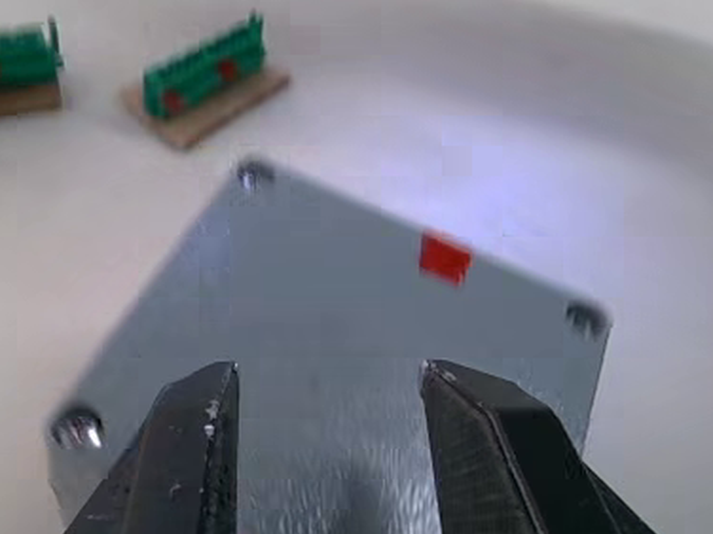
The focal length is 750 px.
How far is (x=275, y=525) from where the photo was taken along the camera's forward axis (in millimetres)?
102

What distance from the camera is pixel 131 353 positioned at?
11.4 cm

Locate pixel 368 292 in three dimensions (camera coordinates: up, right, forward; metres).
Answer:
(-0.005, 0.002, 0.133)

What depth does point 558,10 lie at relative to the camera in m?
0.322

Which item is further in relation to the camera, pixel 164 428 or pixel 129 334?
pixel 129 334

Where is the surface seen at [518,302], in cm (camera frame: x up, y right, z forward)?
(-0.7, 2.9, 14.0)

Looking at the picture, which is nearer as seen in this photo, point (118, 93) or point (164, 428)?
point (164, 428)

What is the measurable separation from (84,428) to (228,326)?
2.9cm

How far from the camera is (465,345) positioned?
0.429 ft

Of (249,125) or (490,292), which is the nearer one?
(490,292)

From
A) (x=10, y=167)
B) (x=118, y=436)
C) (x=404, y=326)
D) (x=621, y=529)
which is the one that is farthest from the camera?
(x=10, y=167)

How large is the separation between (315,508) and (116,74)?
184 millimetres

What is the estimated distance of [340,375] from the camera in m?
0.121

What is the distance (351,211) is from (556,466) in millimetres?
82

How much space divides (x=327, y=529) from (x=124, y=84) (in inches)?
7.14

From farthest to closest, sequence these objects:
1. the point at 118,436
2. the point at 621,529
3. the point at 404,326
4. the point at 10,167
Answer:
the point at 10,167 → the point at 404,326 → the point at 118,436 → the point at 621,529

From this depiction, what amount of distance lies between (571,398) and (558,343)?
1.1 cm

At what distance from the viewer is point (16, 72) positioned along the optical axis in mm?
212

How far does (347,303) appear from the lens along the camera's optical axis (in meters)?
0.131

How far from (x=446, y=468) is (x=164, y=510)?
39 mm

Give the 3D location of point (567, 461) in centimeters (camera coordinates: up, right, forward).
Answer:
(-1.8, 2.0, 7.2)

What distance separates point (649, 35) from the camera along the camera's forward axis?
0.326 metres

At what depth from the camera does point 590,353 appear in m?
0.136
